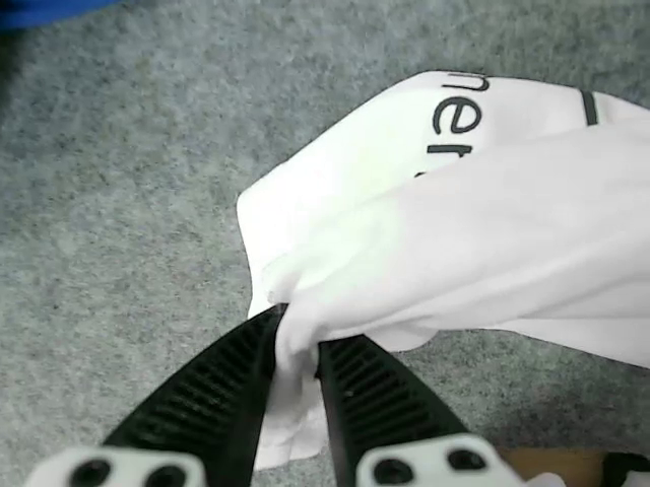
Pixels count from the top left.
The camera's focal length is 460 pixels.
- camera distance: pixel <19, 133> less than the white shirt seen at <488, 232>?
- no
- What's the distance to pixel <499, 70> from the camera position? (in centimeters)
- approximately 13.9 cm
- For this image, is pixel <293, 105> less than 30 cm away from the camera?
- yes
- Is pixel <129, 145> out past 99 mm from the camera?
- yes
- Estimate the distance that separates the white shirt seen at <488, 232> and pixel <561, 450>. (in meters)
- approximately 0.092 m
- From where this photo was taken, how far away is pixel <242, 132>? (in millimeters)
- approximately 157 mm
